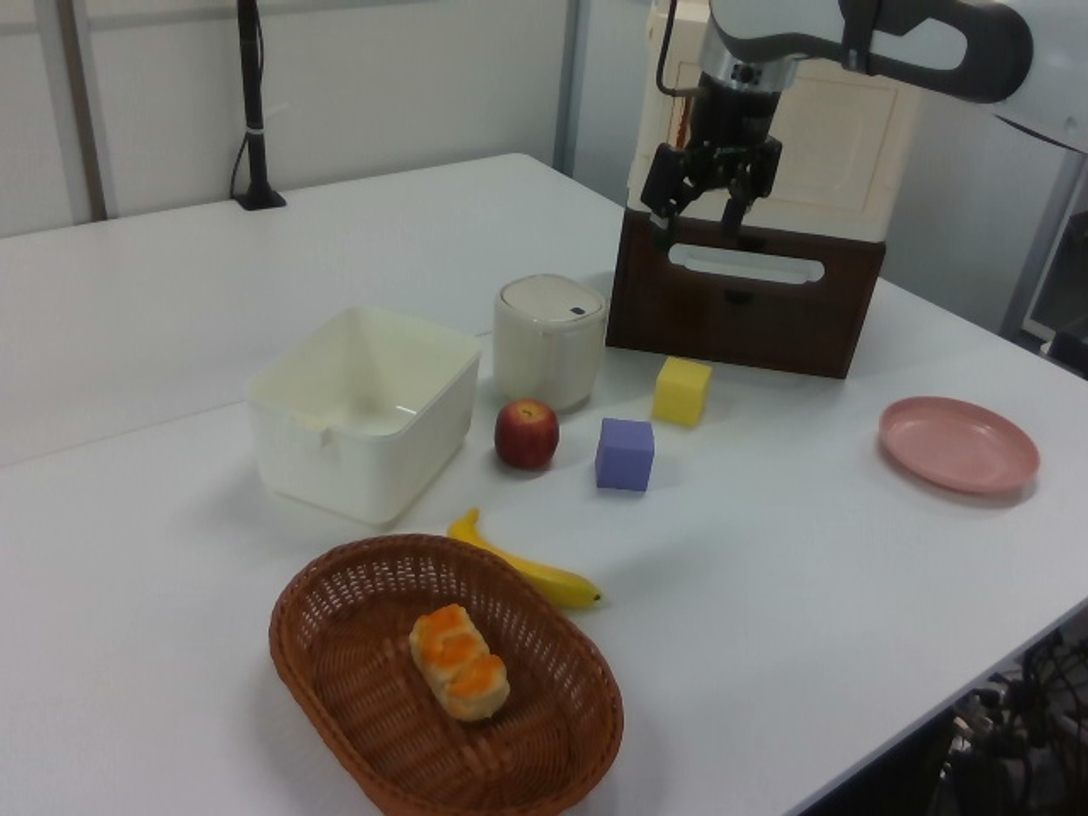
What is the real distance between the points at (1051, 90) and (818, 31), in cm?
16.0
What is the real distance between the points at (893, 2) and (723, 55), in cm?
23.1
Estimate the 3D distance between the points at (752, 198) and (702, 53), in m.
0.166
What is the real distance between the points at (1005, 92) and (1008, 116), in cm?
2.5
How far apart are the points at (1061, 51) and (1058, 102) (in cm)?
3.1
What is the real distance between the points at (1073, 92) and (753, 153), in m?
0.379
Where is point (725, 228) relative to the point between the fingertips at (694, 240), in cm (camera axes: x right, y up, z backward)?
3.4, 1.6, -2.2
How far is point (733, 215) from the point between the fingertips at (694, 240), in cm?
4.9
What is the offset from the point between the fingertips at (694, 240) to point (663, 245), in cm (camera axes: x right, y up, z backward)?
-3.5, -1.1, 3.5
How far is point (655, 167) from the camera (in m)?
0.952
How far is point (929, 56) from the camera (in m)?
0.668
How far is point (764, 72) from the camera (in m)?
0.888
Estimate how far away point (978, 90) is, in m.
0.657
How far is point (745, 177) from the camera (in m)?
0.992
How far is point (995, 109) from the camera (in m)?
0.668
